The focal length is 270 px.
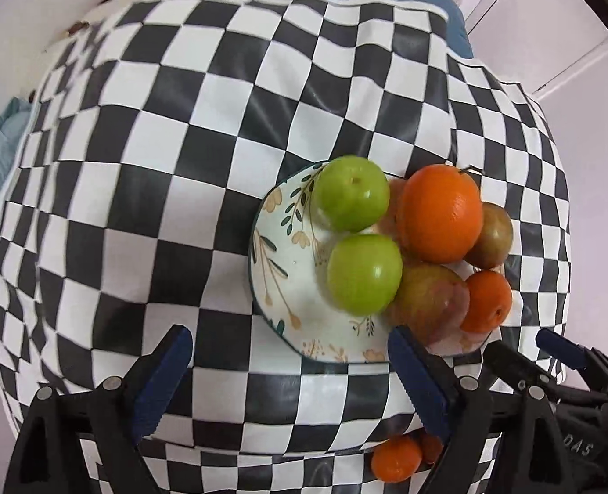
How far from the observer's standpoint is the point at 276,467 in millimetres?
223

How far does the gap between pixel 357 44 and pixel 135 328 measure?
0.313 metres

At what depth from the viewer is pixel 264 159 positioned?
0.202 meters

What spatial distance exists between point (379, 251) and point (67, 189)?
0.819ft

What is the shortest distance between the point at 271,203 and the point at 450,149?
0.194 metres

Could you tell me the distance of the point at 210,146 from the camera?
180mm

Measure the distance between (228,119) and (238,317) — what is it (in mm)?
150

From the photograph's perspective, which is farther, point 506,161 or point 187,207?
point 506,161

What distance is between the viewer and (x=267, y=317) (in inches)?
7.34

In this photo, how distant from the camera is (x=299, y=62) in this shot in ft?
0.626

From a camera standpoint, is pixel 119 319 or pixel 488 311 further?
pixel 488 311

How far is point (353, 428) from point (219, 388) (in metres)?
0.129

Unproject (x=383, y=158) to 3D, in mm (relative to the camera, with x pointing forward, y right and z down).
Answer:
(229, 73, -80)

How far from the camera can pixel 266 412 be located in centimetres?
18.2

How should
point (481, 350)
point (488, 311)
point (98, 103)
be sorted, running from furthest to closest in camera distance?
point (481, 350), point (488, 311), point (98, 103)

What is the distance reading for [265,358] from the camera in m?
0.185

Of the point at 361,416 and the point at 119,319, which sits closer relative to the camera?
the point at 119,319

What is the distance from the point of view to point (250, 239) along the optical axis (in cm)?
19.1

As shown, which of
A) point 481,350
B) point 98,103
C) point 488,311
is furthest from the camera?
point 481,350

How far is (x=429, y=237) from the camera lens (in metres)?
0.198

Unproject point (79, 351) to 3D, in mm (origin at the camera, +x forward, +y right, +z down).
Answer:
(142, -172, 81)

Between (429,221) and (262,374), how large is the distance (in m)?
0.172

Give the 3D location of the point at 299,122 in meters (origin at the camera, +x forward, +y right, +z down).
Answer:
(0.207, -0.003, -0.103)
